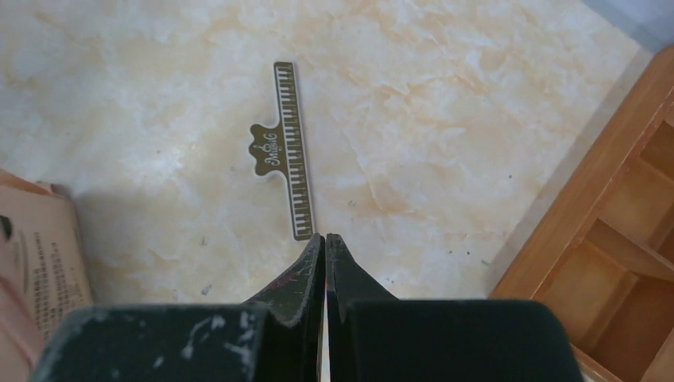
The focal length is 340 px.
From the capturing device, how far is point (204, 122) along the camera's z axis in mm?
284

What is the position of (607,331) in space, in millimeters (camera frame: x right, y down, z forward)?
(210, 107, 264)

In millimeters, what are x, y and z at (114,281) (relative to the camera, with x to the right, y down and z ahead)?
(-177, 70, 271)

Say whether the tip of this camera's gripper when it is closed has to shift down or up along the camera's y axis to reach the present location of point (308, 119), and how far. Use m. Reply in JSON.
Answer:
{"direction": "up", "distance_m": 0.081}

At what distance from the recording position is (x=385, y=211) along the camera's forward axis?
0.278 m

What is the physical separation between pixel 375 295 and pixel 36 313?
219 mm

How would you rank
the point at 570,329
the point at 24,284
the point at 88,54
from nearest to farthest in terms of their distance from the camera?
the point at 24,284 < the point at 570,329 < the point at 88,54

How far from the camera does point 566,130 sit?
0.937 ft

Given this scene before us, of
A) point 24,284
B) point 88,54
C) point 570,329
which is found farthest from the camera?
point 88,54

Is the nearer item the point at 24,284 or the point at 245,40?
the point at 24,284

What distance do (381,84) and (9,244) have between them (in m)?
0.270

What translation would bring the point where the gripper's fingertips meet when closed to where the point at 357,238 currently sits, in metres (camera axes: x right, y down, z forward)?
(0.020, 0.016, 0.127)

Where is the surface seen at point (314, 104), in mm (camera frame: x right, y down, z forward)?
(-19, -74, 286)

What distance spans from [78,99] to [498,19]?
36.4 centimetres

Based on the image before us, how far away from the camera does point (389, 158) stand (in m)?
0.282

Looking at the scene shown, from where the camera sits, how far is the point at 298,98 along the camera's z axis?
0.286 metres

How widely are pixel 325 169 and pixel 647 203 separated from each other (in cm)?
26.4

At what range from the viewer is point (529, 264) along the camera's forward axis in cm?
25.2

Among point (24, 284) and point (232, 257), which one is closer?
point (24, 284)

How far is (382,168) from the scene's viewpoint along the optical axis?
0.282 meters

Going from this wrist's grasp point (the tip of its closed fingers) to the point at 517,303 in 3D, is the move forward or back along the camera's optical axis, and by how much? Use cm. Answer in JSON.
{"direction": "back", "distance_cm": 11.4}

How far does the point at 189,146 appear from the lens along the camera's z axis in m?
0.282

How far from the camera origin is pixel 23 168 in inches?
10.99

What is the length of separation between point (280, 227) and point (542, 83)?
0.251 metres

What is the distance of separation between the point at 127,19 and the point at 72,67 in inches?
2.41

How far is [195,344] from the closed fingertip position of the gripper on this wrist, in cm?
11.8
